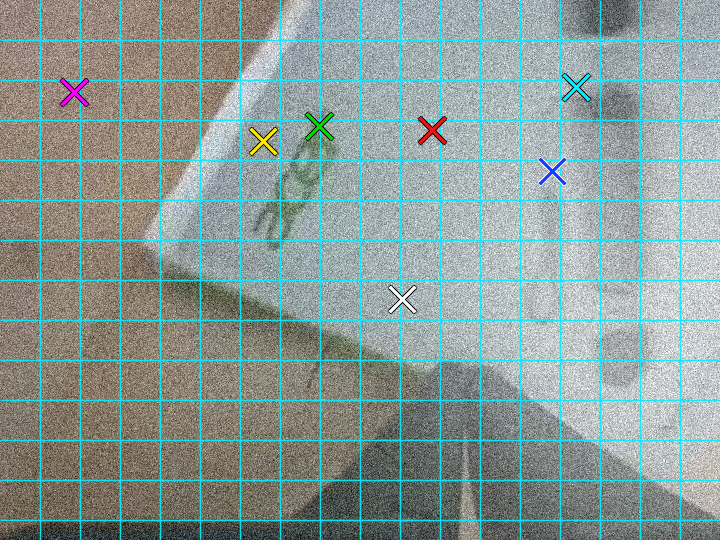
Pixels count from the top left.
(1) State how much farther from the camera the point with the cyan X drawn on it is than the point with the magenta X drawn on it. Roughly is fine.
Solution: 4 centimetres
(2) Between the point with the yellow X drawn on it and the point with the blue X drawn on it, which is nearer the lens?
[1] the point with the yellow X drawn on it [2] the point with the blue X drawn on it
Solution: 1
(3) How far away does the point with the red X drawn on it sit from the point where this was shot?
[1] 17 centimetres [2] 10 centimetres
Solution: 2
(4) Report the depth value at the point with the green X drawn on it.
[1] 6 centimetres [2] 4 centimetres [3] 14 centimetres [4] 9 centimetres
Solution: 4
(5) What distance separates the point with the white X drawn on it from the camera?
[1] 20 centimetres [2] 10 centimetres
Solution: 2
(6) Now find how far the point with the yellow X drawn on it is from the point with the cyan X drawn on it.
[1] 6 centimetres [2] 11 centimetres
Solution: 1
